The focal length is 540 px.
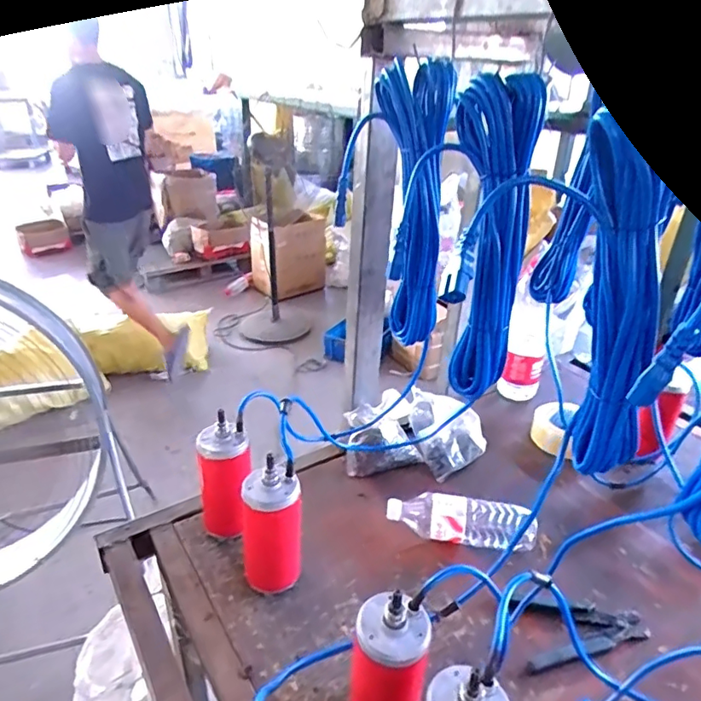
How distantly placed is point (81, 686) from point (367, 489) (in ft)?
2.387

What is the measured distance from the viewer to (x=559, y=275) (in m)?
0.864

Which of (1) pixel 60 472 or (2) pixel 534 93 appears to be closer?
(2) pixel 534 93

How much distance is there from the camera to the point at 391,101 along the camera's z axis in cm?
63.4

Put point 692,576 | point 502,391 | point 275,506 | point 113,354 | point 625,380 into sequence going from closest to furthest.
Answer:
1. point 625,380
2. point 275,506
3. point 692,576
4. point 502,391
5. point 113,354

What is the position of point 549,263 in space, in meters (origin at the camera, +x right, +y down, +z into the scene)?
(0.319, -0.140, 0.861)

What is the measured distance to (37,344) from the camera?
8.165 ft

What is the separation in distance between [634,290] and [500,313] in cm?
16.4

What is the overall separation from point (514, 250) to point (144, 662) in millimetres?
657

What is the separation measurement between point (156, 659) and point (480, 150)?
70.1 centimetres

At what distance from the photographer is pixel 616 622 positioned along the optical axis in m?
0.720

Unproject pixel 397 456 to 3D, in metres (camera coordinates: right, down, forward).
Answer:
(0.086, 0.194, 0.979)

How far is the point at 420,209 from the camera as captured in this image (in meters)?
0.633

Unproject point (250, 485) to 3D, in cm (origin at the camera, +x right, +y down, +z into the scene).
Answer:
(-12.9, 17.4, 69.0)

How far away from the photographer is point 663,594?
76.6 centimetres

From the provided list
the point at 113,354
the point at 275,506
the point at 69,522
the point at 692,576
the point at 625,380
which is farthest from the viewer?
the point at 113,354

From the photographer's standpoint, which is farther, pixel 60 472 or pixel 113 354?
pixel 113 354

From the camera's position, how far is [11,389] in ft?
4.134

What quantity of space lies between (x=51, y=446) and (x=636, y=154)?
142.1 cm

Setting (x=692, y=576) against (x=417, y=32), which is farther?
(x=692, y=576)

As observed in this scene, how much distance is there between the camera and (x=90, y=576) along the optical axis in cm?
160.3

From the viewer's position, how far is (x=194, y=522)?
85.0 cm

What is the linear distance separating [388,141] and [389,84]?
0.415 feet
